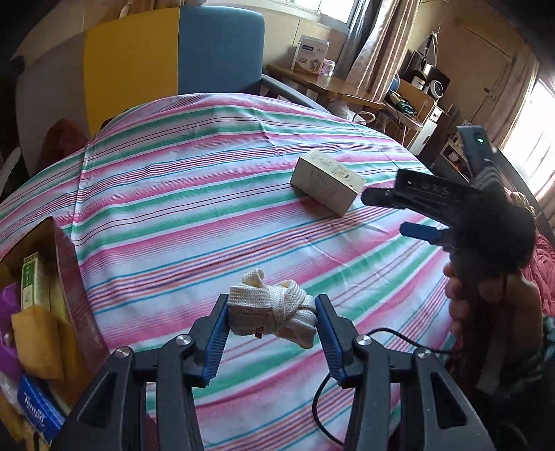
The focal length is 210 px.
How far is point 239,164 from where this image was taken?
0.319 metres

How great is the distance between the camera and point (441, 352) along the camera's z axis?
0.597 ft

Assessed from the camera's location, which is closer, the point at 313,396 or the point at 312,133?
the point at 313,396

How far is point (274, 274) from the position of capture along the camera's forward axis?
0.224 meters

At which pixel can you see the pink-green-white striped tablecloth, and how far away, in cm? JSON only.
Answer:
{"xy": [194, 208], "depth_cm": 25.2}

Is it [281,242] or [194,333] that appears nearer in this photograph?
[194,333]

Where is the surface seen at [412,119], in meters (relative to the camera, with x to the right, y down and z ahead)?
(1.122, -0.986, 1.226)

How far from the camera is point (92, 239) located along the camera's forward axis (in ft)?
0.625

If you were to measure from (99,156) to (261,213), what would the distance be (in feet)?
1.027

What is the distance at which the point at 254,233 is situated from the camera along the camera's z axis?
0.820ft

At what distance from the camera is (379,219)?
0.319m

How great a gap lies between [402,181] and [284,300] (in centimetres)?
11.6

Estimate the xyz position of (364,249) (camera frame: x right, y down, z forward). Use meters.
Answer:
(0.125, 0.010, 0.273)

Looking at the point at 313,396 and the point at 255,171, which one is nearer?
the point at 313,396

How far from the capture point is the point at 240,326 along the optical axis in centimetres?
10.6

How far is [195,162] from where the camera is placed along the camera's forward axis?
300 mm

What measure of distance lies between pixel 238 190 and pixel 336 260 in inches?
6.32

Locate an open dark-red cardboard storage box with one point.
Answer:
(71, 277)

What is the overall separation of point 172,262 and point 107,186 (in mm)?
175
